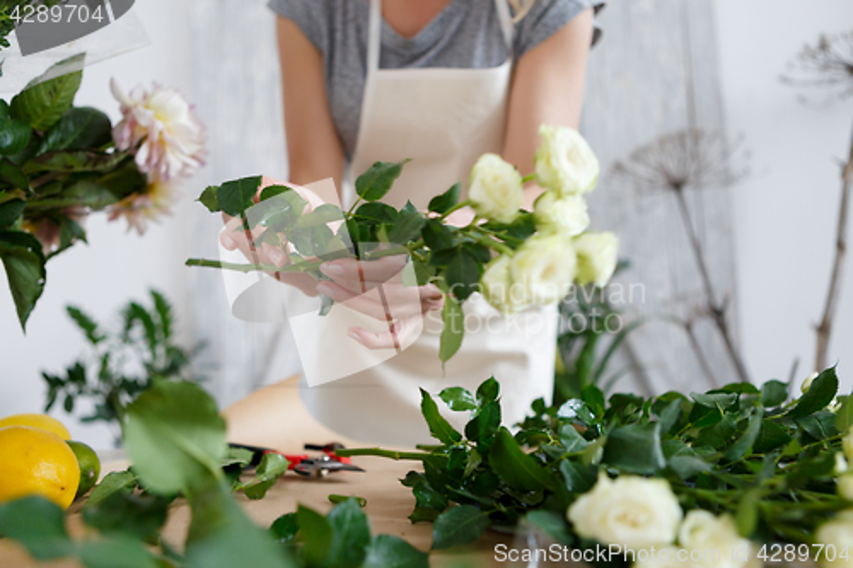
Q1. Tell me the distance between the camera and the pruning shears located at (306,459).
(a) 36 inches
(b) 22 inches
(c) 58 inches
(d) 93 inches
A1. a

